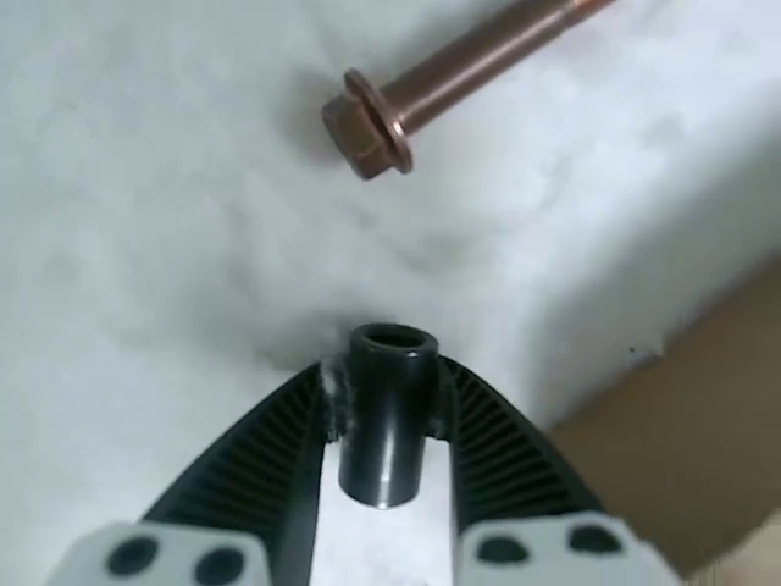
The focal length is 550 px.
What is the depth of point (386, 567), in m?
0.174
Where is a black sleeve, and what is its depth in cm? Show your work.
Location: (388, 430)
Edge pixels: (381, 323), (386, 508)
Span in the image = sqrt((386 - 381)^2 + (508 - 323)^2) = 185 px
Physical span: about 4.4 cm
Depth = focal length * physical span / span in the image = 550 * 4.4 / 185 = 13.1 cm
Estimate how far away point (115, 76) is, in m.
0.120
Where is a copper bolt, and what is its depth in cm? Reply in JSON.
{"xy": [403, 104], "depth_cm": 11.7}
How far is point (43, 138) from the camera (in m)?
0.122
